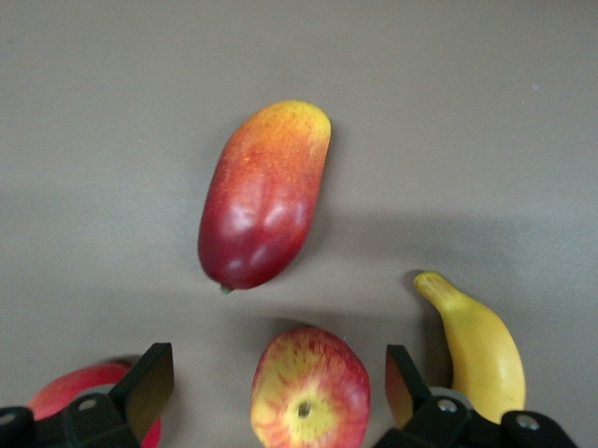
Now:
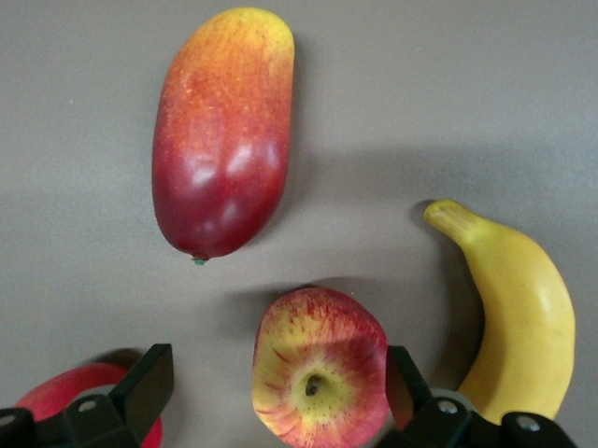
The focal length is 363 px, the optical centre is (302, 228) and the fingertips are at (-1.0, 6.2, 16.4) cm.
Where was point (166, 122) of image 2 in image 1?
[224, 179]
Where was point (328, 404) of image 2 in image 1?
[314, 427]
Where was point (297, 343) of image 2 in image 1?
[298, 371]
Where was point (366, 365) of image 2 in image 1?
[351, 399]
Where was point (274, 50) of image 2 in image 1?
[316, 137]
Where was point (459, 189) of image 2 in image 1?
[445, 263]
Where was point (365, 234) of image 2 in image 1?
[363, 290]
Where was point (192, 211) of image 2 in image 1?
[230, 251]
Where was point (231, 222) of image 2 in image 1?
[259, 264]
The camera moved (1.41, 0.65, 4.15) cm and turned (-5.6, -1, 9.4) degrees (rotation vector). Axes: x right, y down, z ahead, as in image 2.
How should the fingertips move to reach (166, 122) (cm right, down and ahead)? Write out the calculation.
Same point in image 1: (224, 179)
Lens distortion: small
Corrected for the turn = (224, 179) rotated by (5.6, 1, -9.4) degrees = (219, 156)
Disparity in x = 219 − 166 = 53 px
Pixels from centre = 219 − 302 = -83 px
Depth = (focal length × move right − pixels from centre × move ahead) ÷ disparity = (363 × 1.41 − (-83) × 4.15) ÷ 53 = (511.83 − (-344.45)) ÷ 53 = 856.28 ÷ 53 = 16.2 cm
Right of the camera = (x − centre x) × depth ÷ focal length = (166 − 302) × 16.2 ÷ 363 = -6.1 cm
Down from the camera = (y − centre y) × depth ÷ focal length = (122 − 228) × 16.2 ÷ 363 = -4.7 cm
From the fingertips = (right, down, depth) − fingertips = (-6.1, -4.7, 16.2) − (-1.0, 6.2, 16.4) = (-5.1, -10.9, -0.2) cm
Between the fingers? no
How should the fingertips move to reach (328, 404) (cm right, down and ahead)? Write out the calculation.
Same point in image 1: (314, 427)
Lens distortion: small
Corrected for the turn = (314, 427) rotated by (5.6, 1, -9.4) degrees = (348, 379)
Disparity in y = 379 − 404 = -25 px
Pixels from centre = 379 − 228 = 151 px
Depth = (focal length × move down − pixels from centre × move ahead) ÷ disparity = (363 × 0.65 − 151 × 4.15) ÷ (-25) = (235.95 − 626.65) ÷ (-25) = -390.7 ÷ (-25) = 15.6 cm
Right of the camera = (x − centre x) × depth ÷ focal length = (328 − 302) × 15.6 ÷ 363 = 1.1 cm
Down from the camera = (y − centre y) × depth ÷ focal length = (404 − 228) × 15.6 ÷ 363 = 7.6 cm
From the fingertips = (right, down, depth) − fingertips = (1.1, 7.6, 15.6) − (-1.0, 6.2, 16.4) = (2.1, 1.4, -0.8) cm
Between the fingers? maybe
